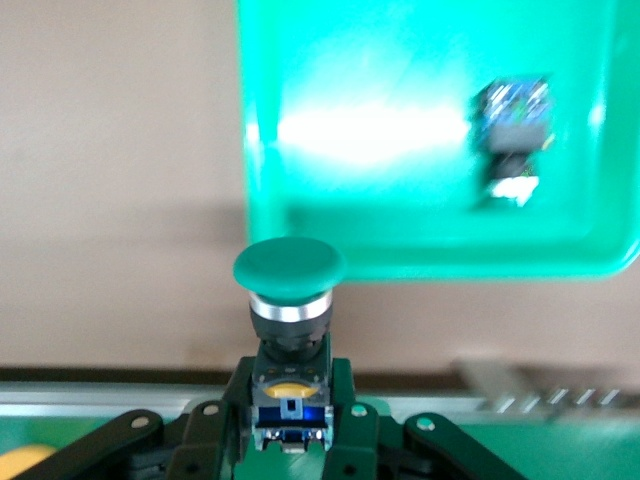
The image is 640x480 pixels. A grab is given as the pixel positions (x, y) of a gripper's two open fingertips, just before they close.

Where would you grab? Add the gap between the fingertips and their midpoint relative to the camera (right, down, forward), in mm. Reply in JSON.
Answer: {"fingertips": [[447, 141], [560, 138]], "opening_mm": 72, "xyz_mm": [118, -66, 250]}

